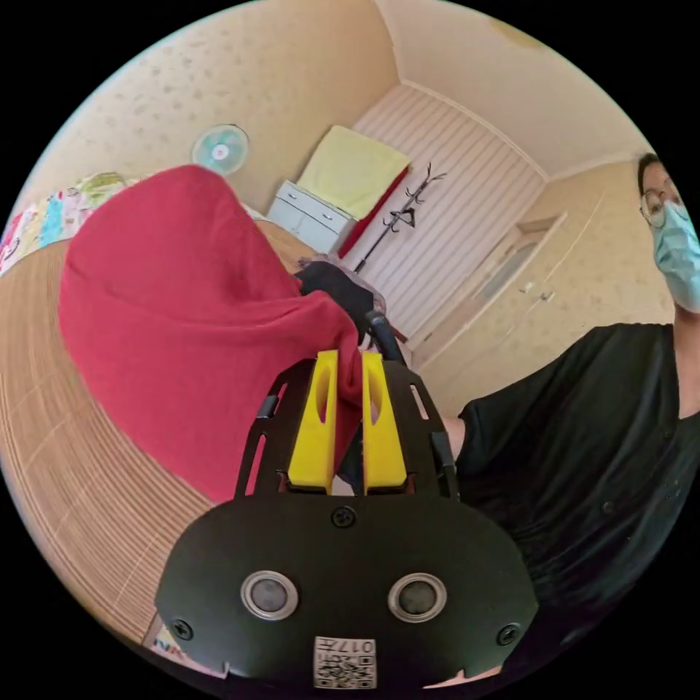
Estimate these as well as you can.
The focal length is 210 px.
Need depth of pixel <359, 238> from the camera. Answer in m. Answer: It's 2.766m away.
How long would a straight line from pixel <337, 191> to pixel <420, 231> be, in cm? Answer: It's about 128.7cm.
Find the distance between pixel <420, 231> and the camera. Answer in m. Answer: Maybe 2.571m.
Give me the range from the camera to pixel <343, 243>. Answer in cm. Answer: Pixel <343, 243> sits about 269.5cm away.
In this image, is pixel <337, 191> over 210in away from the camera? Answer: No
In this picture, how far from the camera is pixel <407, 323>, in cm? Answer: Approximately 339.7cm.
